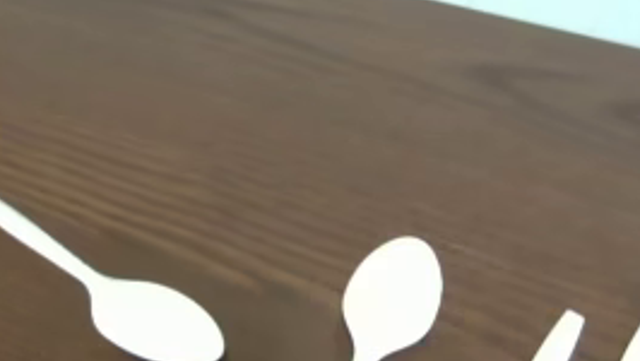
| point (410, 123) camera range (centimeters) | 46.7 |
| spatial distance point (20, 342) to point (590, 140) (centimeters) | 34.3 |
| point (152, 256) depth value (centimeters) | 33.9 |
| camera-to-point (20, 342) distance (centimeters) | 28.7 |
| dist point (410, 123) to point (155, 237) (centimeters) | 18.1 |
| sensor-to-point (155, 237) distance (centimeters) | 35.0 |
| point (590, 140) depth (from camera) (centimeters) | 48.2 |
